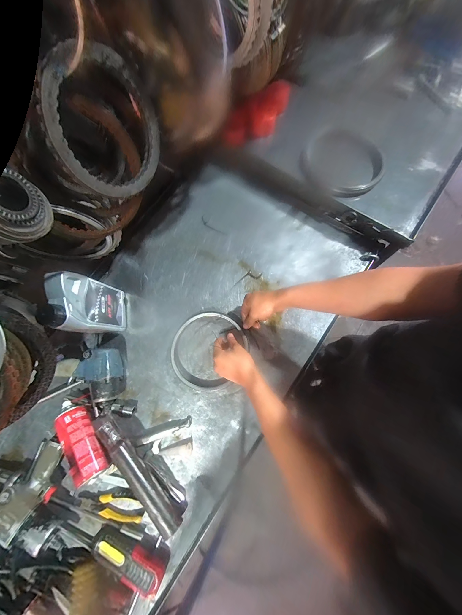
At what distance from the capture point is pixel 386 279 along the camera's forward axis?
37.6 cm

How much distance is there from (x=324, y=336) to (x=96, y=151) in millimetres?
611

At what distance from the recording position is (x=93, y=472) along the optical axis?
491 millimetres

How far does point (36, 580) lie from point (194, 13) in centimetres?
107.2

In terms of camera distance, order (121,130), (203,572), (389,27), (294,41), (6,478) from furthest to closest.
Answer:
1. (203,572)
2. (389,27)
3. (6,478)
4. (294,41)
5. (121,130)

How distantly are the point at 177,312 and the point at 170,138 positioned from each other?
1.299 ft

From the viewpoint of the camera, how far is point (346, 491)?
333 millimetres

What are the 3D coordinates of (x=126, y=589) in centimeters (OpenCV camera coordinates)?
(-21.5, 58.1, 47.3)

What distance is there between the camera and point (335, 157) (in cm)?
63.6

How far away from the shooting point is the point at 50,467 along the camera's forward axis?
532 millimetres

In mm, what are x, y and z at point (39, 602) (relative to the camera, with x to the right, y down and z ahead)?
(-400, 617, 479)

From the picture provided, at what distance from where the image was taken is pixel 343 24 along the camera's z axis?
2.295ft

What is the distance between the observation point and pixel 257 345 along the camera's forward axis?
0.59m

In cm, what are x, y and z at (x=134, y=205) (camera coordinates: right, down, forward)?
(-18.3, -19.5, 43.7)

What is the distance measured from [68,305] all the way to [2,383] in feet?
0.61

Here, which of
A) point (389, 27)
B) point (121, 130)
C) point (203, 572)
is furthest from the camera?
point (203, 572)

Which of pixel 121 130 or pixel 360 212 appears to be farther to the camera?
pixel 360 212

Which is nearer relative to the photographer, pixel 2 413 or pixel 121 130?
pixel 2 413

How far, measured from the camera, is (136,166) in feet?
1.31

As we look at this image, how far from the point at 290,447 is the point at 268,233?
53.2 centimetres

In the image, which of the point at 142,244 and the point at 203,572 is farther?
the point at 203,572

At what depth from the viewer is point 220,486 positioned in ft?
1.72
